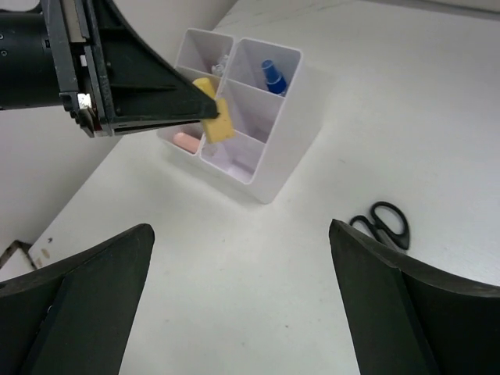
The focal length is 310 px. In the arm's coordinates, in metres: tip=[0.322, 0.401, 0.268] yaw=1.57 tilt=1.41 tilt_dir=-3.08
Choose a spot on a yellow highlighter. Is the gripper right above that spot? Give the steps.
Yellow highlighter: at (217, 128)
Going straight down, the gripper lands at: (325, 305)
Error right in the image: about -0.038 m
Error up in the image: about 0.107 m
Image right, in the arm's axes = (cos(yaw), sin(yaw)) = (cos(1.57), sin(1.57)) = (0.001, 1.000)
Image up, in the arm's axes = (-sin(yaw), cos(yaw)) = (-1.000, 0.001)
Move = error right * image right + error up * image up = -0.038 * (0.001, 1.000) + 0.107 * (-1.000, 0.001) = (-0.107, -0.038) m
Goal = tip + move = (0.322, 0.401) + (-0.107, -0.038) = (0.215, 0.363) m
Length of the move = sqrt((-0.107)^2 + (-0.038)^2) = 0.114 m
Lined up (within 0.02 m)? 0.114 >= 0.02, so no
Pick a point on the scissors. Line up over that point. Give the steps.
Scissors: at (400, 238)
Going straight down, the gripper lands at: (325, 305)
Error right in the image: about 0.091 m
Error up in the image: about 0.062 m
Image right, in the arm's axes = (cos(yaw), sin(yaw)) = (cos(1.57), sin(1.57)) = (0.001, 1.000)
Image up, in the arm's axes = (-sin(yaw), cos(yaw)) = (-1.000, 0.001)
Move = error right * image right + error up * image up = 0.091 * (0.001, 1.000) + 0.062 * (-1.000, 0.001) = (-0.062, 0.091) m
Goal = tip + move = (0.322, 0.401) + (-0.062, 0.091) = (0.260, 0.492) m
Length of the move = sqrt((-0.062)^2 + 0.091^2) = 0.110 m
Lined up to begin with (within 0.02 m)? 0.110 >= 0.02, so no
